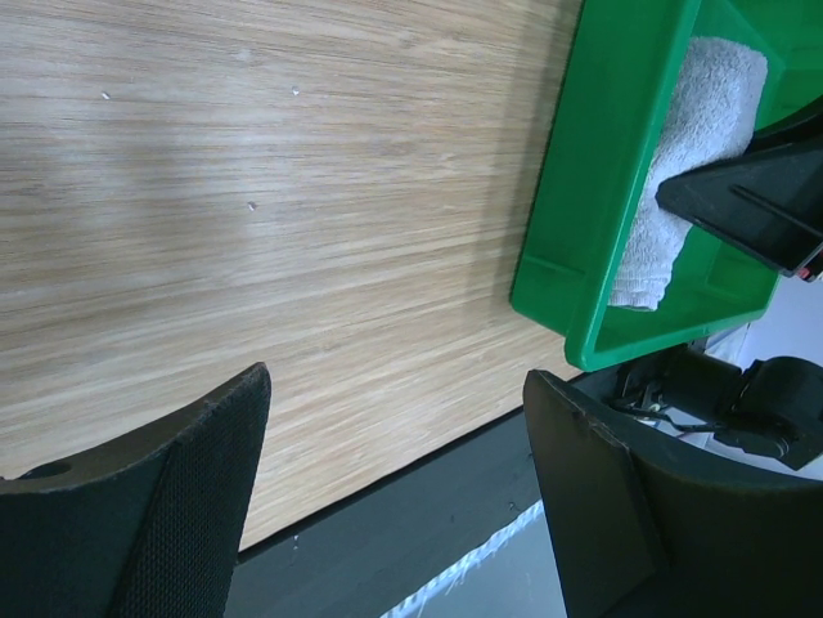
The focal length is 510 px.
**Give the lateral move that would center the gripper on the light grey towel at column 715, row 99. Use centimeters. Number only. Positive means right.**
15.1

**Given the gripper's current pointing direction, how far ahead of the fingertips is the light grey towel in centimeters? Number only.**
15.0

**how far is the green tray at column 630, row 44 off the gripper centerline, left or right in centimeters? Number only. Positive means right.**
10.5

